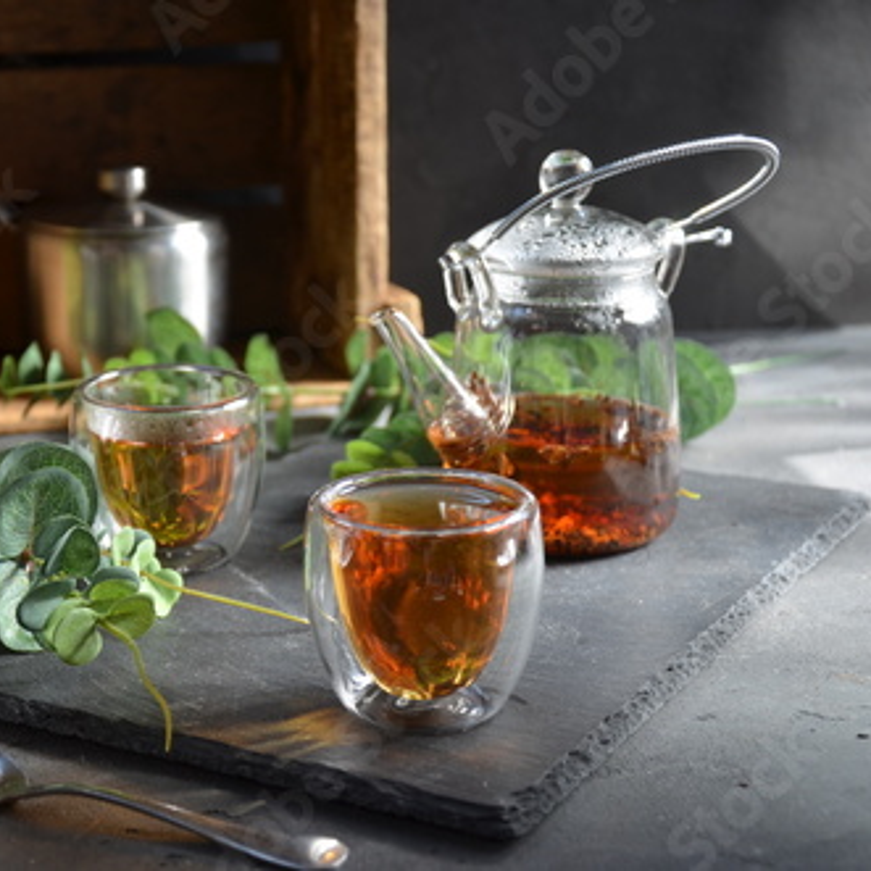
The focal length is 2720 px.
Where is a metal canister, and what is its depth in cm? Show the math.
Location: (122, 269)
Opposite edges: (30, 290), (224, 248)
Size in the image = √((224 - 30)² + (290 - 248)²) = 198 px
Real size ≈ 8.2 cm
Distance = focal length · real size / size in the image = 2720 · 8.2 / 198 = 112.6 cm
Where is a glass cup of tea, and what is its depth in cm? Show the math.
Location: (424, 593)
Opposite edges: (419, 469), (427, 730)
Size in the image = √((427 - 419)² + (730 - 469)²) = 261 px
Real size ≈ 7.3 cm
Distance = focal length · real size / size in the image = 2720 · 7.3 / 261 = 76.1 cm
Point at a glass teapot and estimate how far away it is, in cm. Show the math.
Location: (567, 351)
Opposite edges: (551, 551), (609, 167)
Size in the image = √((609 - 551)² + (551 - 167)²) = 388 px
Real size ≈ 12.6 cm
Distance = focal length · real size / size in the image = 2720 · 12.6 / 388 = 88.3 cm
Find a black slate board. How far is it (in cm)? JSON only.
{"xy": [356, 761], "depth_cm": 73.7}
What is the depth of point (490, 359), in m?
0.88
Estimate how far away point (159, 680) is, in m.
0.79
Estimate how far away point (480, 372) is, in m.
0.89
